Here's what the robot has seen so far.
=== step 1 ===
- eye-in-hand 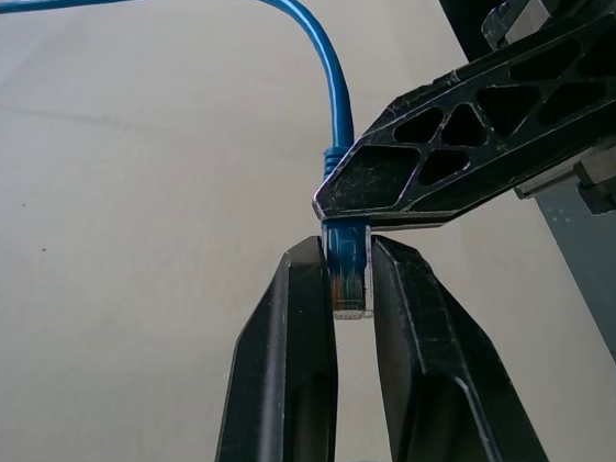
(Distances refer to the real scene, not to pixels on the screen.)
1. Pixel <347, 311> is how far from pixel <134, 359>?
approximately 10.3 cm
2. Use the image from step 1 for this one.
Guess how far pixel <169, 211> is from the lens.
approximately 21.7 cm
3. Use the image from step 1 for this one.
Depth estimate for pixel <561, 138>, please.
approximately 8.8 cm
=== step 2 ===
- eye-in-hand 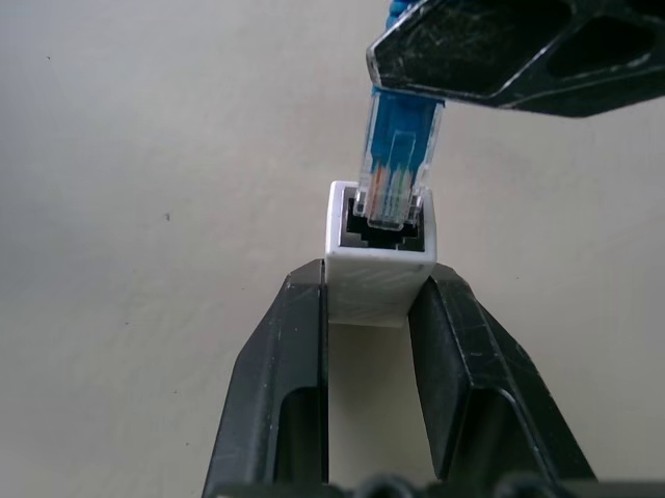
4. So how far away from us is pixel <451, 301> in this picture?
approximately 7.7 cm
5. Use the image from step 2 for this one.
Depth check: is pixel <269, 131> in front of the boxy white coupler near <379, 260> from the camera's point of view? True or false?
false
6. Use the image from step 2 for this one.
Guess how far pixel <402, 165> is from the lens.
approximately 7.2 cm
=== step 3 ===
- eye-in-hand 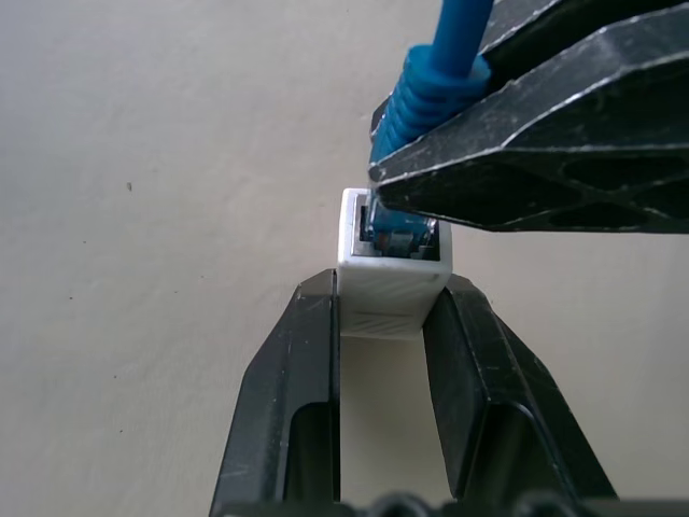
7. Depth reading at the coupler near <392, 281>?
approximately 8.2 cm
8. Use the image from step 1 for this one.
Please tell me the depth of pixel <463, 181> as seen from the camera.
approximately 9.0 cm
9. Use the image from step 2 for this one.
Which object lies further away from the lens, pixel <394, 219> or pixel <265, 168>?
pixel <265, 168>
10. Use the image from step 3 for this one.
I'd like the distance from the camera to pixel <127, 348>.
approximately 9.5 cm
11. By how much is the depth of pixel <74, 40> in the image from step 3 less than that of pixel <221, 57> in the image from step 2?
2.5 cm
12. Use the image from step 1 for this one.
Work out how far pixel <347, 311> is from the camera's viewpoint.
approximately 9.6 cm
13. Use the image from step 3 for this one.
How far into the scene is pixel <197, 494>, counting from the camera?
approximately 9.0 cm
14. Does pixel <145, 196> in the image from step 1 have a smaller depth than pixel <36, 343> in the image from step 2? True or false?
false
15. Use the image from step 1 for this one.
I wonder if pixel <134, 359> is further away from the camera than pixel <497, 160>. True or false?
true
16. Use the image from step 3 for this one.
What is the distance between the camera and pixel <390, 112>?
approximately 6.4 cm
